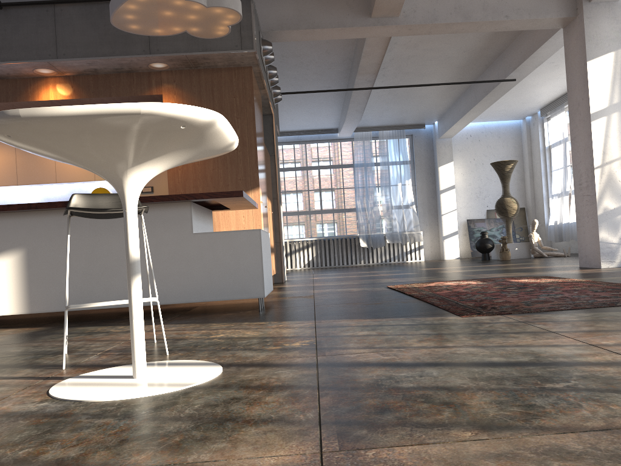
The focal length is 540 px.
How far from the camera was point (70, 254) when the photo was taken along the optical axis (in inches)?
167

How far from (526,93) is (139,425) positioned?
43.8ft

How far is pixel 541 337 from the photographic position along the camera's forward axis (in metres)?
2.38

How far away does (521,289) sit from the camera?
15.3ft

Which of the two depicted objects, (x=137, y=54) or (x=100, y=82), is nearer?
(x=137, y=54)

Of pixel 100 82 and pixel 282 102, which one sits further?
pixel 282 102

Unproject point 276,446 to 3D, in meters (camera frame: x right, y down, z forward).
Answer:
(-0.13, 0.47, 1.24)

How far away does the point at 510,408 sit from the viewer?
1.41 m

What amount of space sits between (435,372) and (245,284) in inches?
104

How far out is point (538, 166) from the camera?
1526 centimetres

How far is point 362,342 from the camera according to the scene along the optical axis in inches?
101

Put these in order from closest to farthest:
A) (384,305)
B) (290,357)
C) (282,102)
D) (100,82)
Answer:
(290,357) → (384,305) → (100,82) → (282,102)

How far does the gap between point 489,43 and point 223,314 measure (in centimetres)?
767

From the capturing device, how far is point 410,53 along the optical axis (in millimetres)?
9807

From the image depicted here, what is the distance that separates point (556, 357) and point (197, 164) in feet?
17.1

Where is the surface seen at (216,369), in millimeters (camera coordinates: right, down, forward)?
(-461, 492, 2125)

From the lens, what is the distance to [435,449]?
1.16 metres

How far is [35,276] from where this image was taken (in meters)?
4.23

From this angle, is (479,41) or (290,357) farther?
(479,41)

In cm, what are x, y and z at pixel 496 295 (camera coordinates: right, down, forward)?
(129, 40, 423)

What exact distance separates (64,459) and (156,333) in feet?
7.16

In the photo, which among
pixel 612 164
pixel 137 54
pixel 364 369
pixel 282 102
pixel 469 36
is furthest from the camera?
pixel 282 102

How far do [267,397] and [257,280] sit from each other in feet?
8.73
